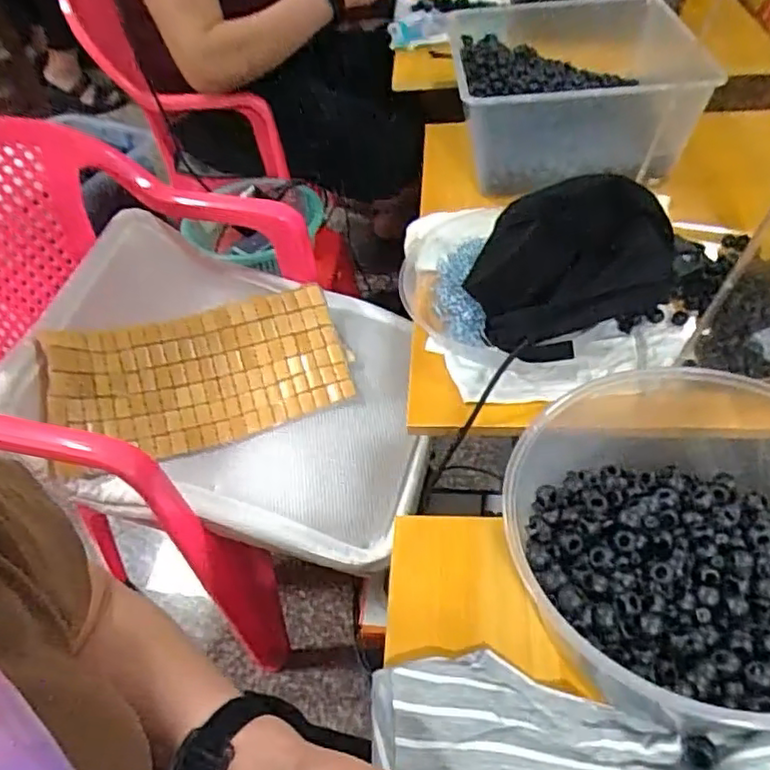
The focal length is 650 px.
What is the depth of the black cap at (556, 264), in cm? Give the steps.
Edge pixels: (463, 288), (671, 228)
True span: about 20.2 cm
Span in the image = sqrt((671 - 463)^2 + (288 - 228)^2) = 216 px
Depth = focal length * true span / span in the image = 650 * 20.2 / 216 = 60.8 cm
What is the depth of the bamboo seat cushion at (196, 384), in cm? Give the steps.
Edge pixels: (44, 410), (347, 353)
True span: about 39.2 cm
Span in the image = sqrt((347 - 44)^2 + (410 - 353)^2) = 308 px
Depth = focal length * true span / span in the image = 650 * 39.2 / 308 = 82.7 cm
